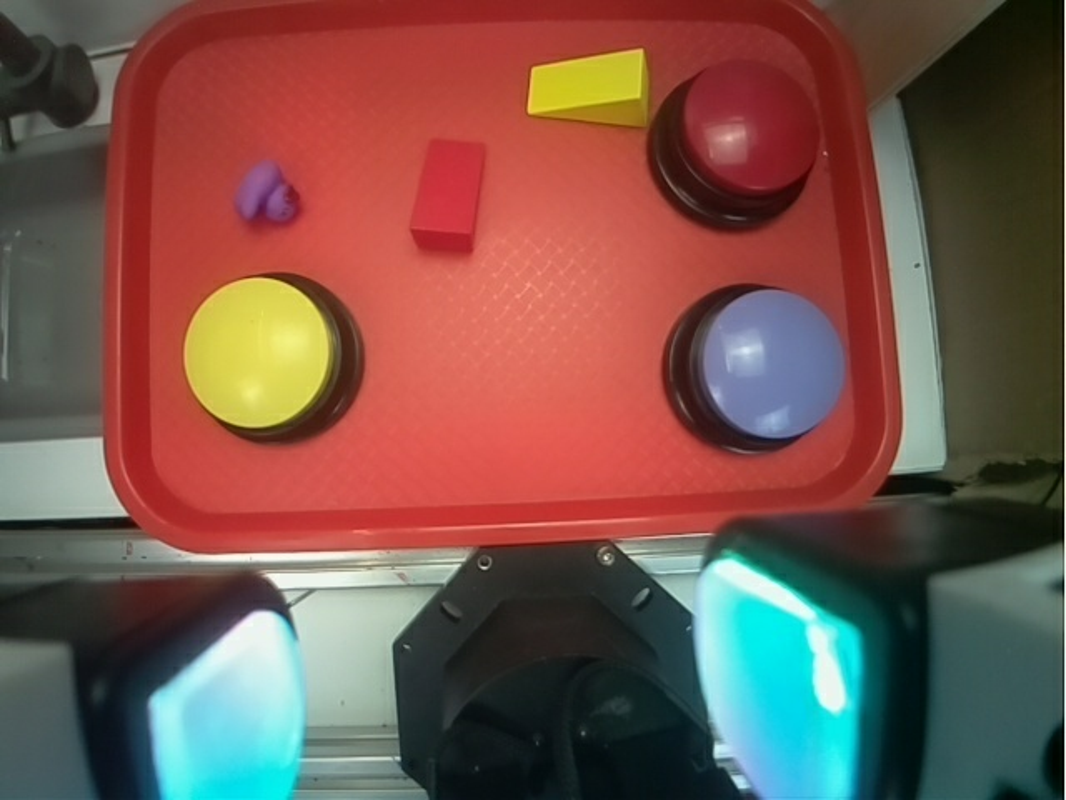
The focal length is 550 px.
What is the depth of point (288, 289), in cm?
26.6
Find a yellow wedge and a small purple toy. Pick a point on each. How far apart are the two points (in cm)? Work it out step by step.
Yellow wedge: pixel (592, 87), depth: about 28.2 cm
Small purple toy: pixel (267, 194), depth: about 27.9 cm
Difference in the image plane: about 17.9 cm
Depth difference = 28.2 - 27.9 = 0.3 cm
Total distance = sqrt(difference in the image plane^2 + depth difference^2) = sqrt(17.9^2 + 0.3^2) = 17.9 cm
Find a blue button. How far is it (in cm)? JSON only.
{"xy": [763, 364], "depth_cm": 26.0}
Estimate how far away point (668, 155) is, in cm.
27.8
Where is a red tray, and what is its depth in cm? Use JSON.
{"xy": [502, 484], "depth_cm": 29.2}
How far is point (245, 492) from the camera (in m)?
0.29
